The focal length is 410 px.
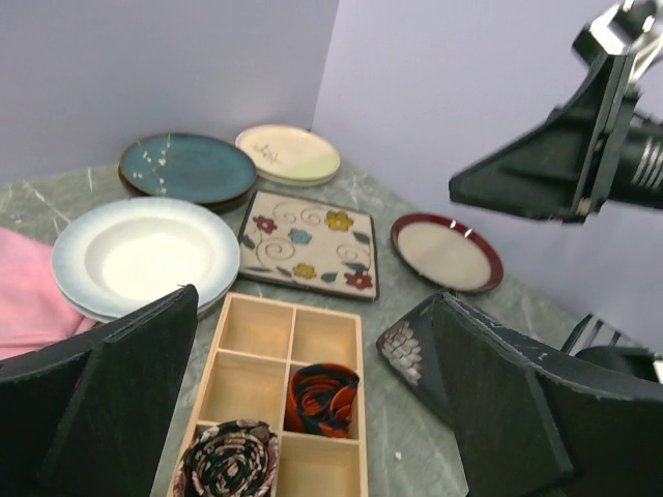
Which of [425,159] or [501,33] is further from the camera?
[425,159]

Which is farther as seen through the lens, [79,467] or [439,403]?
[439,403]

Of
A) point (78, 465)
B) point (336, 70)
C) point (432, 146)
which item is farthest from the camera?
point (336, 70)

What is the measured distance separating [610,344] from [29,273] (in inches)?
32.42

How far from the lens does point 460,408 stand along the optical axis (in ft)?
0.379

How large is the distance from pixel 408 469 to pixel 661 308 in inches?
19.22

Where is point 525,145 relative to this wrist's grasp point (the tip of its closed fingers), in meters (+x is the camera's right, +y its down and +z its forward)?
(0.134, -0.087, 0.115)

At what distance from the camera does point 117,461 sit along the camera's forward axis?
0.095 meters

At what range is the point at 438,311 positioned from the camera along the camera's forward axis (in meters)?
0.141

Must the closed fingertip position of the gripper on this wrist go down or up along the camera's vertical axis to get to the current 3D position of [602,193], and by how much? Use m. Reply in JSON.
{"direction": "up", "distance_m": 0.056}

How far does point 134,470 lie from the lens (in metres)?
0.103

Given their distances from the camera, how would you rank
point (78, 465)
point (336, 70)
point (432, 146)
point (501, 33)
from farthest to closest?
point (336, 70), point (432, 146), point (501, 33), point (78, 465)

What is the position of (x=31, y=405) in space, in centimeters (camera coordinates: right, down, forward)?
(-5.0, 2.6, 6.8)

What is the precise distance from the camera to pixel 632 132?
266 millimetres

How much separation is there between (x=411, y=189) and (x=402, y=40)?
28.5 centimetres

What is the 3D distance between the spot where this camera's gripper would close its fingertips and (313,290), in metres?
0.420

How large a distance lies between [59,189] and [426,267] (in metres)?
0.582

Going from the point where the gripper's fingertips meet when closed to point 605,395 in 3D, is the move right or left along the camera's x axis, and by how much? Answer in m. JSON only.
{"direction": "right", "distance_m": 0.046}

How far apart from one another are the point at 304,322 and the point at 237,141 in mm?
478

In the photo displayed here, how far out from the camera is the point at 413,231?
73.7 cm

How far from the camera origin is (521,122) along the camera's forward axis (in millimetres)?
661

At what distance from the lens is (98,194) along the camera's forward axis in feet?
2.033

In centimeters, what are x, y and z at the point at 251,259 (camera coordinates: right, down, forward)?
(-11.2, 1.2, 57.5)

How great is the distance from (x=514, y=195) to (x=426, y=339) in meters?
0.314

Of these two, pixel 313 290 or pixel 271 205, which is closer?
pixel 313 290

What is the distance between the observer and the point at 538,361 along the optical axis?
8.3 centimetres

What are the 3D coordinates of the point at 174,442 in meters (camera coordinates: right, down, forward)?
(-0.148, 0.182, 0.382)
